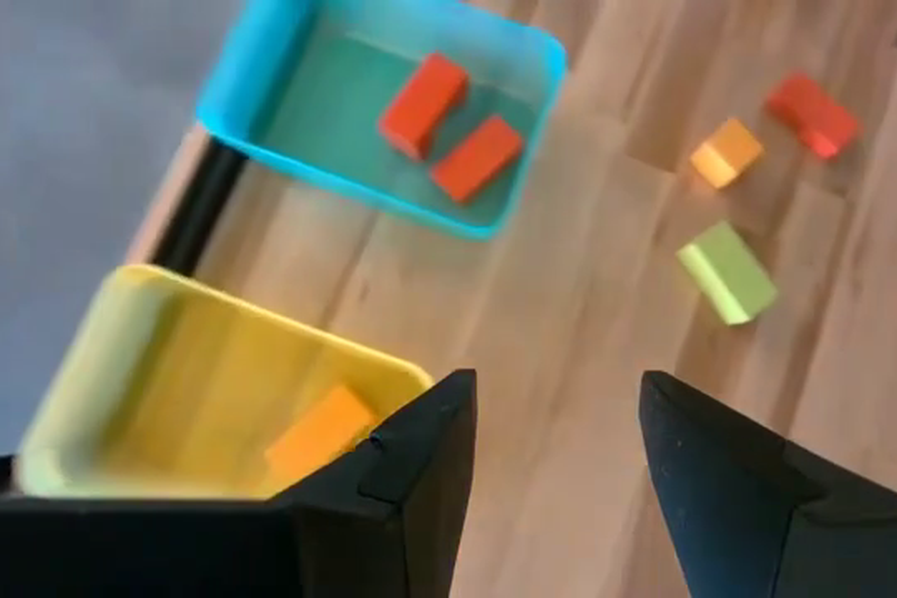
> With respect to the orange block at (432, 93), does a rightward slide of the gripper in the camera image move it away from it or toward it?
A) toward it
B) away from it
B) away from it
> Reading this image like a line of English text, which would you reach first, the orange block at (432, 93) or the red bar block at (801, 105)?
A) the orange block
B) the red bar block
A) the orange block
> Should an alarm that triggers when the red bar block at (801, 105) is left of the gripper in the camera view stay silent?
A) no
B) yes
B) yes
